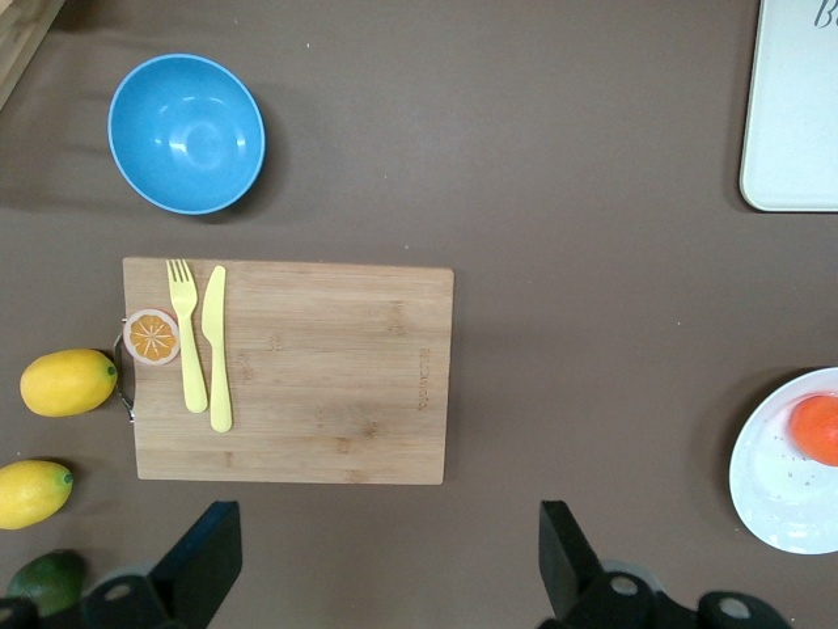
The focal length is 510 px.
- Find the true width of the orange @ (x=149, y=333).
- 5.4 cm
- Which one is closer to the lens, the plate @ (x=783, y=492) or the orange @ (x=149, y=333), in this image?
- The orange
